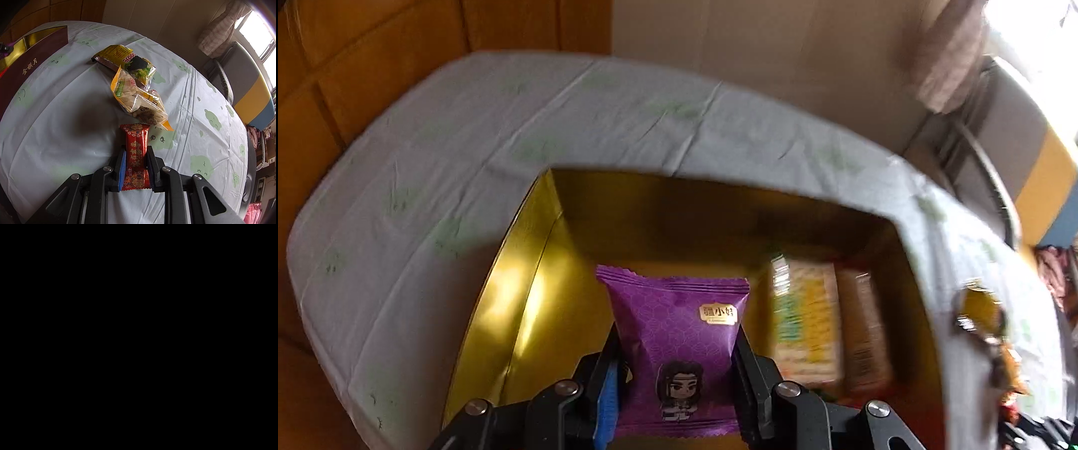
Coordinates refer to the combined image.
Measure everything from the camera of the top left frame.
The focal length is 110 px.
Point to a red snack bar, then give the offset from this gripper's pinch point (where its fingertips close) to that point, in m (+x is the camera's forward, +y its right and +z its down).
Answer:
[137,155], offset (-0.023, 0.001, 0.000)

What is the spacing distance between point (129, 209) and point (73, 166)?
80 millimetres

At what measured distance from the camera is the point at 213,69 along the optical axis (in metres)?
0.728

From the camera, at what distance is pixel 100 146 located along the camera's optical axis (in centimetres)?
11.3

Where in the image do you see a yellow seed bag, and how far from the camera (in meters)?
(124, 58), 0.148 meters

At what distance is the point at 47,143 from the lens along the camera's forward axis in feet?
0.302

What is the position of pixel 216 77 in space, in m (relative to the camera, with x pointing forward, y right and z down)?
(0.665, 0.698, -0.363)

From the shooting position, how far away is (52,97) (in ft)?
0.381

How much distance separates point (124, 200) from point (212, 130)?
0.216 metres

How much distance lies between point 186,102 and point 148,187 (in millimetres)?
167

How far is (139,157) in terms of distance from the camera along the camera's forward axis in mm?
105

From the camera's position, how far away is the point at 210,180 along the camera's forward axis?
0.136 m

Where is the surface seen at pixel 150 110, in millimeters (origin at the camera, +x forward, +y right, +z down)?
(122, 17, -11)

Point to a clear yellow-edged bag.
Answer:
(139, 100)

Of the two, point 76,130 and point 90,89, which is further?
point 90,89

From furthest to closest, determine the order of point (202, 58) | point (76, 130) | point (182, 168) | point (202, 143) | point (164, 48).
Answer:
point (202, 58) > point (164, 48) > point (202, 143) > point (182, 168) > point (76, 130)

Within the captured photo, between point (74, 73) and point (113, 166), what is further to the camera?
point (74, 73)

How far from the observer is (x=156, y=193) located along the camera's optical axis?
10.7cm

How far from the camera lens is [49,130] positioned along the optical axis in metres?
0.099

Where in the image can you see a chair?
[246, 81]

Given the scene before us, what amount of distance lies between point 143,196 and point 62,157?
10.5 centimetres
